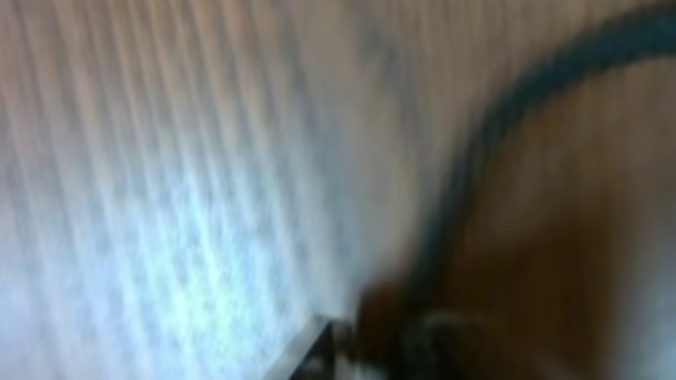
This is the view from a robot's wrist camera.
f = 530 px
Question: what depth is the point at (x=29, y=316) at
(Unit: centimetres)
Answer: 12.6 cm

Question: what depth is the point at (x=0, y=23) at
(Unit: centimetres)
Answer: 11.5 cm

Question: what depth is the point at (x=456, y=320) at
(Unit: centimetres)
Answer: 9.8 cm

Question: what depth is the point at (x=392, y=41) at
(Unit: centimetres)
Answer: 9.2 cm

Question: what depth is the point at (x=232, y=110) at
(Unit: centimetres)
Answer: 10.3 cm

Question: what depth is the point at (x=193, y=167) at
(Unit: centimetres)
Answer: 10.7 cm

